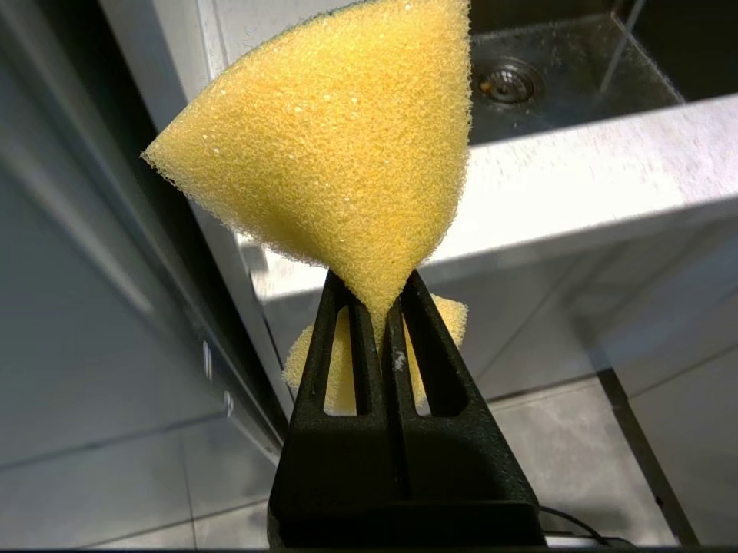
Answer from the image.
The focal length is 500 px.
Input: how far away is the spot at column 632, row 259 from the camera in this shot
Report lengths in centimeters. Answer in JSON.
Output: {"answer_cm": 49.2}
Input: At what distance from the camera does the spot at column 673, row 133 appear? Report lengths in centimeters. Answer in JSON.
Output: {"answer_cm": 45.5}
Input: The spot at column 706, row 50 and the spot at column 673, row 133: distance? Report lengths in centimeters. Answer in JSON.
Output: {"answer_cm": 37.2}
